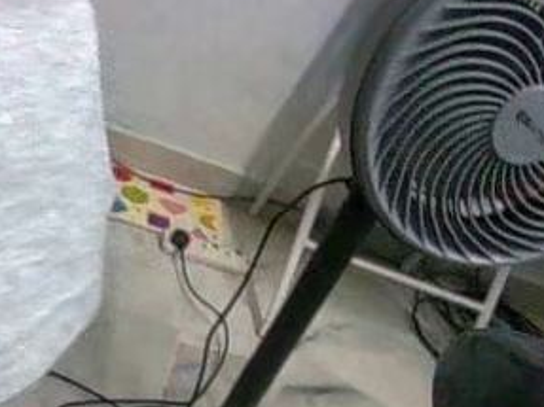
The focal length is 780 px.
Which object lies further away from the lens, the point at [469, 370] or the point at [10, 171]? point at [10, 171]
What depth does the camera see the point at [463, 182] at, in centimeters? 64.8
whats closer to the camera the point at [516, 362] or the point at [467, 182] point at [516, 362]
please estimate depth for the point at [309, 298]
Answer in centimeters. 83.4
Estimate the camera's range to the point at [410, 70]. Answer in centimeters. 60.3
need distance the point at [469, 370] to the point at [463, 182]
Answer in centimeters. 56.1
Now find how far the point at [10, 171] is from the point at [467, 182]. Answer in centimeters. 47.8
